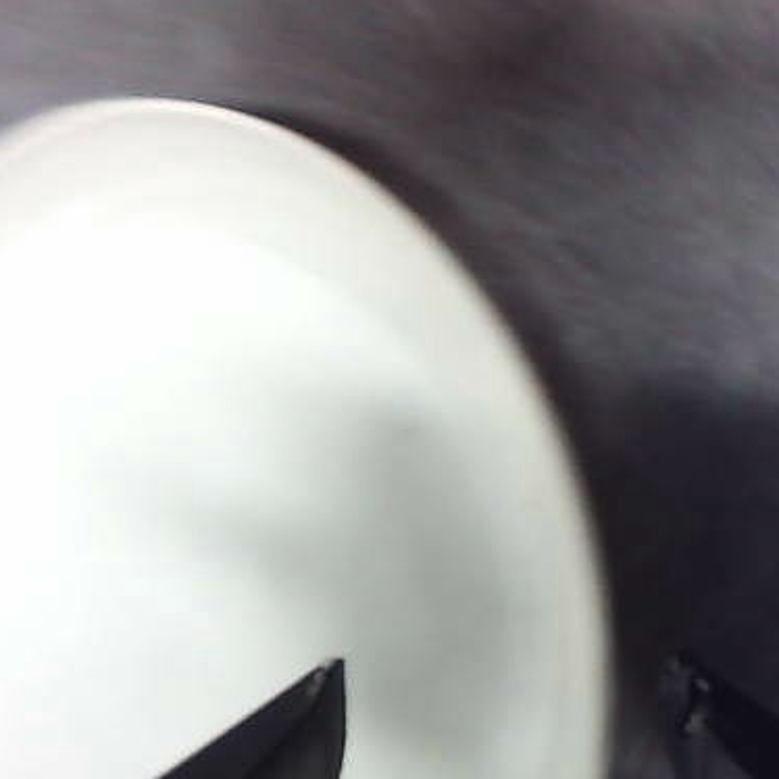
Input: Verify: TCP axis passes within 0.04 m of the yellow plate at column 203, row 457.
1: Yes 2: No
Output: 2
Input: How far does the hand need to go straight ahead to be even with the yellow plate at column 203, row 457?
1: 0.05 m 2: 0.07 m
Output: 2
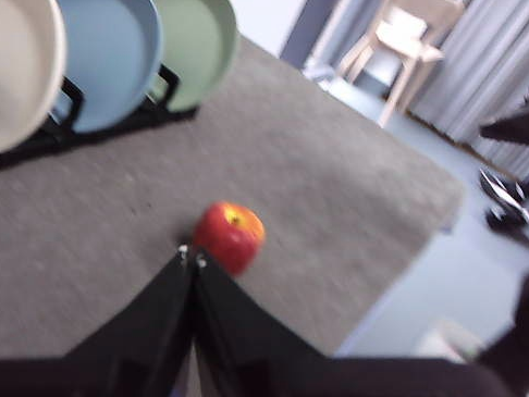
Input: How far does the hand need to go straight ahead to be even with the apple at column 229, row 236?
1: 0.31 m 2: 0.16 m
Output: 1
